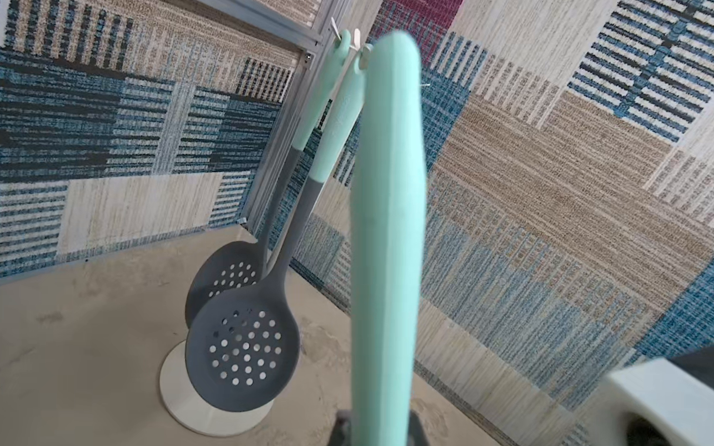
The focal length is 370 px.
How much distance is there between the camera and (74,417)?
1.253 feet

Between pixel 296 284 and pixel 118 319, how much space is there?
0.295m

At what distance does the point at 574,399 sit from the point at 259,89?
726mm

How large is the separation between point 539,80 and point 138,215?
653 mm

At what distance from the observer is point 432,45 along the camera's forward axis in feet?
2.003

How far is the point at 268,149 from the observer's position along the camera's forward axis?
0.782 m

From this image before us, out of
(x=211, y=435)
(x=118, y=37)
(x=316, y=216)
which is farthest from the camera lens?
(x=316, y=216)

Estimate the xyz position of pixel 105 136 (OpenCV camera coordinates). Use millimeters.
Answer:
(-327, -106, 508)

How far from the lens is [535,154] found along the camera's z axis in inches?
22.12

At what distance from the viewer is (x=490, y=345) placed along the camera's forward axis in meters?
0.645

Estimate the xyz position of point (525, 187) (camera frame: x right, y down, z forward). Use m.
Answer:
(0.269, -0.053, 0.577)

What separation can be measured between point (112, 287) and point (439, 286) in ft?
1.656

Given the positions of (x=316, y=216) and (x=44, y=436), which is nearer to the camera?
(x=44, y=436)

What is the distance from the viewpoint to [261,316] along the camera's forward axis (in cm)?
37.4

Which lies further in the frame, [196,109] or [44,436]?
[196,109]

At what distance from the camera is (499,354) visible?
2.103 feet

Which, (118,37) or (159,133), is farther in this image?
(159,133)

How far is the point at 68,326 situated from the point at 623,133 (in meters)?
0.747

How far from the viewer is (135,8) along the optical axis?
44.7cm

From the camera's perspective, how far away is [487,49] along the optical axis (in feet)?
1.868

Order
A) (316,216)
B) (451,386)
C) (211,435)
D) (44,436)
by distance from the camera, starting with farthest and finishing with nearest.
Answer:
(316,216)
(451,386)
(211,435)
(44,436)

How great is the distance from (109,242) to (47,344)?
199mm

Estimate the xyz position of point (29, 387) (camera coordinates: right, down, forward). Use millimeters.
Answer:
(-319, 151, 386)
